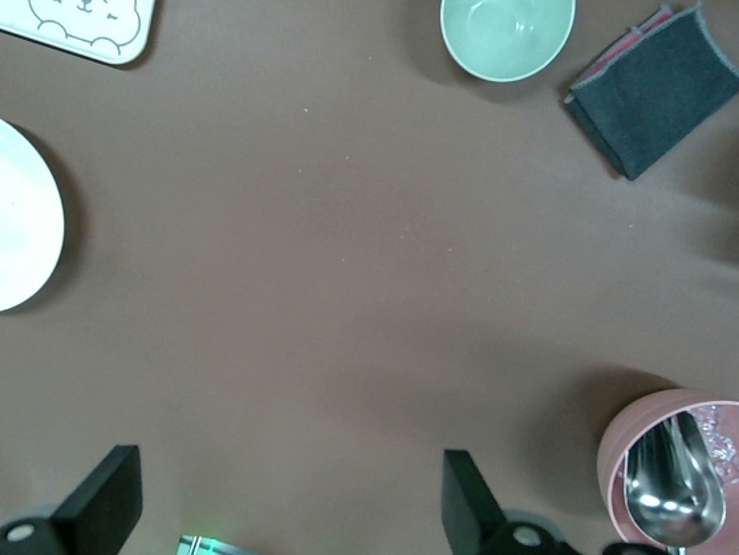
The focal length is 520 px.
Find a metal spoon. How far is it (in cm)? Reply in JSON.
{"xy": [673, 487], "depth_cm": 54.9}
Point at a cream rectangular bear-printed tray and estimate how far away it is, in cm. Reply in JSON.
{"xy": [80, 3], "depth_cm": 51.7}
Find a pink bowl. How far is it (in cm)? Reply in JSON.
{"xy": [729, 547], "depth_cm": 56.5}
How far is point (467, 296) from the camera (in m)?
0.580
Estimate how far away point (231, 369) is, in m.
0.612
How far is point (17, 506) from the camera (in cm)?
67.1
